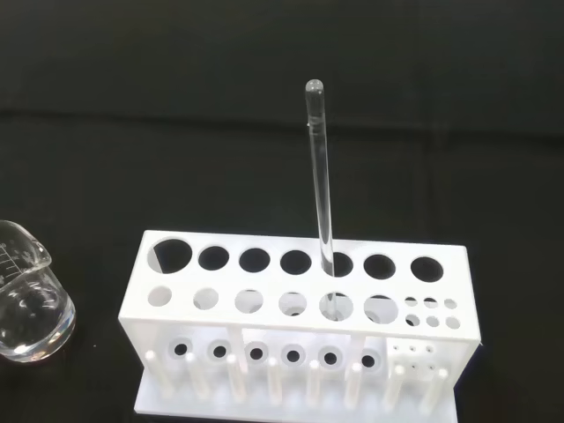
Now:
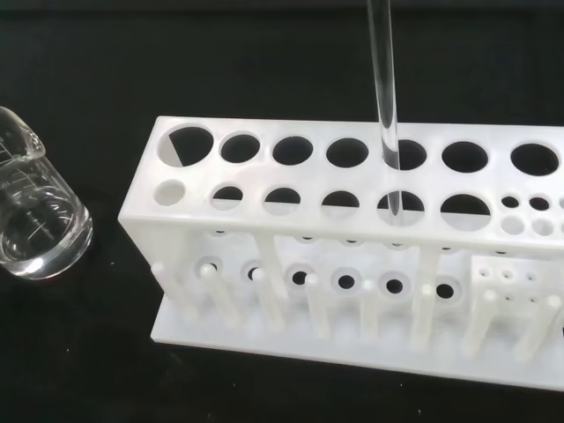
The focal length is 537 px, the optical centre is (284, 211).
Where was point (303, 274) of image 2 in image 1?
[259, 351]
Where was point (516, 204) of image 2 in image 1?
[415, 303]
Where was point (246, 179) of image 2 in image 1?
[220, 284]
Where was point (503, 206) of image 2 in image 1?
[406, 305]
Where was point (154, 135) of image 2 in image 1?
[143, 246]
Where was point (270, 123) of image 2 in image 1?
[236, 238]
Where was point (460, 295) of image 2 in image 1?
[379, 364]
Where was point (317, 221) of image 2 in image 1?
[277, 318]
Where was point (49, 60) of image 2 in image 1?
[24, 157]
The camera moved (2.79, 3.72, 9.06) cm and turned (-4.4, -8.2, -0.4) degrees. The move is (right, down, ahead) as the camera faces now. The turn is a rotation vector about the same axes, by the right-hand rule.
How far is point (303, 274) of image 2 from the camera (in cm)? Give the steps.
Same point in image 1: (259, 351)
Lens distortion: small
Without the rotation = (259, 351) rotated by (4.4, 8.2, 0.4) degrees = (335, 308)
Parallax in y = 308 − 274 = 34 px
Pixels from centre = 308 − 211 = 97 px
Depth = (focal length × move down − pixels from centre × move ahead) ÷ parallax = (537 × 3.72 − 97 × 9.06) ÷ 34 = (1997.64 − 878.82) ÷ 34 = 1118.82 ÷ 34 = 32.9 cm
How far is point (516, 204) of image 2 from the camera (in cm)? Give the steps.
Same point in image 1: (415, 303)
Lens distortion: small
Without the rotation = (415, 303) rotated by (4.4, 8.2, 0.4) degrees = (498, 265)
Parallax in y = 265 − 204 = 61 px
Pixels from centre = 265 − 211 = 54 px
Depth = (focal length × move down − pixels from centre × move ahead) ÷ parallax = (537 × 3.72 − 54 × 9.06) ÷ 61 = (1997.64 − 489.24) ÷ 61 = 1508.4 ÷ 61 = 24.7 cm
